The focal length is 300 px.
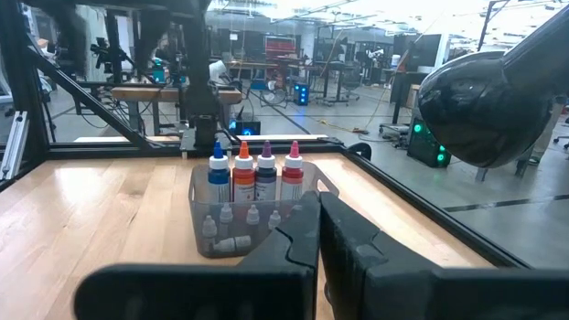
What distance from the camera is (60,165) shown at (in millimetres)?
631

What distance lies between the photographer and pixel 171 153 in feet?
2.425

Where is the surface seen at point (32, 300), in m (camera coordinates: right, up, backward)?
(-0.255, -0.142, -0.299)

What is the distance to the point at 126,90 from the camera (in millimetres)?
1664

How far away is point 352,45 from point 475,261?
4.266 metres

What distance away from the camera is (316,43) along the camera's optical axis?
418.7 centimetres

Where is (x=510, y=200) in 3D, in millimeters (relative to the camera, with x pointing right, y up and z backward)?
(1824, -328, -2344)

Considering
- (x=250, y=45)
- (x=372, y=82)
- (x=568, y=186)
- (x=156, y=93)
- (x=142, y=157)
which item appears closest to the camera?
(x=142, y=157)

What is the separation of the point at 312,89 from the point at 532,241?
10.448ft

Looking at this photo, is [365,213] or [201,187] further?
[365,213]

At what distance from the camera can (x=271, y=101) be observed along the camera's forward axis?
418.9 centimetres

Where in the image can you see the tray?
[255,215]

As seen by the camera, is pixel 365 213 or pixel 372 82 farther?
pixel 372 82

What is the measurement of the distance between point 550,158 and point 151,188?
4.553 metres

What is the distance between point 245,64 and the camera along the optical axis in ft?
13.011

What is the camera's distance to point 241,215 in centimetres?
37.3

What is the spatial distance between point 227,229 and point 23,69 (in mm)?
523

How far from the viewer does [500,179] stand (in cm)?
276.3
